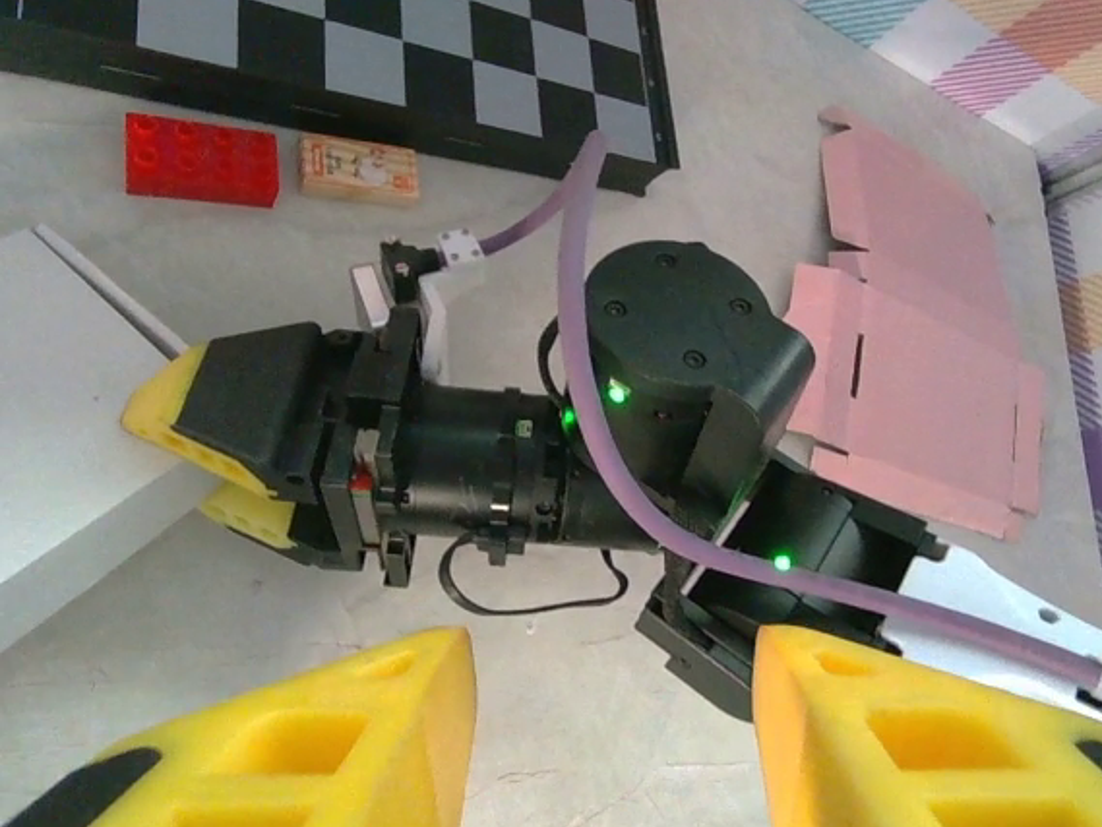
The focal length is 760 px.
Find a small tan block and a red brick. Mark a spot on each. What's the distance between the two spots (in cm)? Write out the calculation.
Small tan block: at (359, 167), depth ≈ 39.6 cm
Red brick: at (200, 159), depth ≈ 34.8 cm
Offset in the image plane ≈ 5.9 cm
Depth offset = 39.6 - 34.8 = 4.8 cm
Straight-line distance = √(offset in the image plane² + depth offset²) = √(5.9² + 4.8²) = 7.6 cm
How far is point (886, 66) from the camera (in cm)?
73.2
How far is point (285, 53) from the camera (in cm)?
36.3
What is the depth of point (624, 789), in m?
0.402
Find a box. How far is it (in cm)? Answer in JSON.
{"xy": [78, 436], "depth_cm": 24.5}
